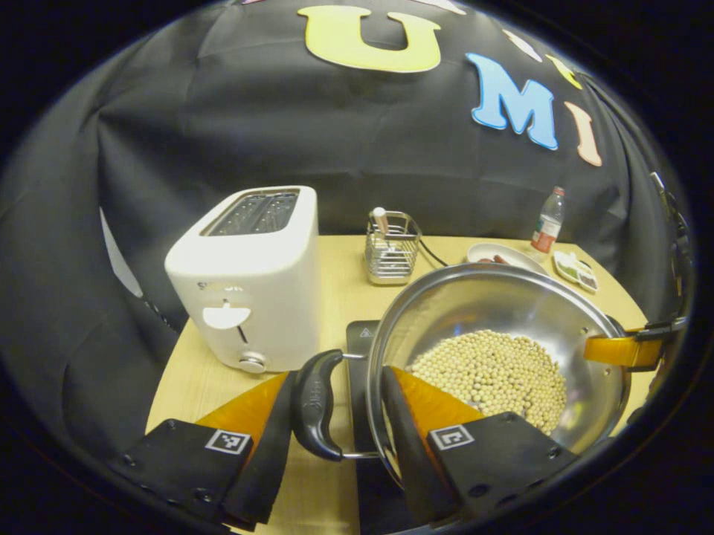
nearer item, the point at column 474, row 258 vs the point at column 224, row 217 = The point at column 224, row 217
the point at column 188, row 149 distance from viewpoint = 35 cm
the point at column 298, row 326 compared to the point at column 335, row 279, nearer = The point at column 298, row 326
depth of the point at column 234, row 290 = 16 cm
the point at column 381, row 222 z distance from camera = 32 cm
true distance the point at column 188, row 149 to the point at column 381, row 222 = 45 cm
the point at column 234, row 290–the point at column 224, row 217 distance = 13 cm
